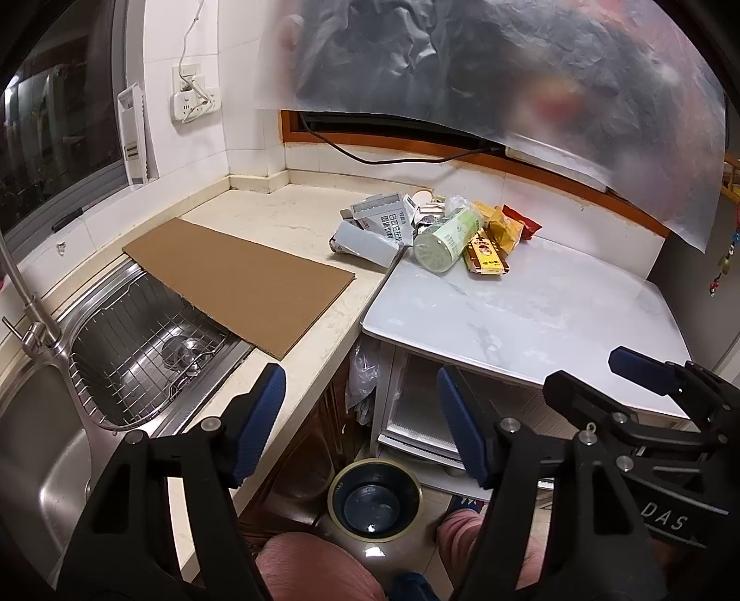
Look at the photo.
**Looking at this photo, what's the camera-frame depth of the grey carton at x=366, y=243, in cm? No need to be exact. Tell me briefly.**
I'd say 39 centimeters.

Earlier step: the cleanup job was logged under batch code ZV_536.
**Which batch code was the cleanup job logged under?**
The cleanup job was logged under batch code ZV_536.

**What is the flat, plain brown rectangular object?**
A sheet of cardboard

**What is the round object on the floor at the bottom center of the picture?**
It is a dark bucket with a pale rim.

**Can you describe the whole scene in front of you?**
I'm in a kitchen corner with a metal sink on the left and a pale counter with a flat brown sheet lying on it. A white marbled table stands on the right with a pile of colorful packages and boxes near its back edge. A round bucket sits on the floor below, and a person's legs are visible beside it.

